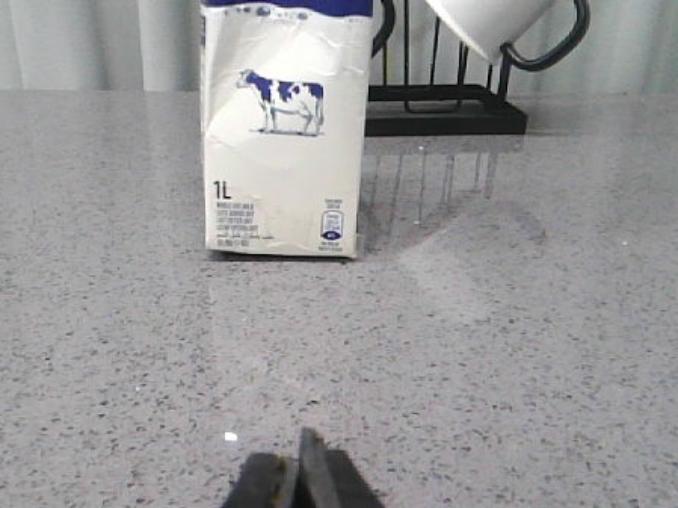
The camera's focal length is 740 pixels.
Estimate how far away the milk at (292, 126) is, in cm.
33.3
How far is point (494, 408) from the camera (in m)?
0.253
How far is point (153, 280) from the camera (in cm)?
34.5
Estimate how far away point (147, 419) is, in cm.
24.8
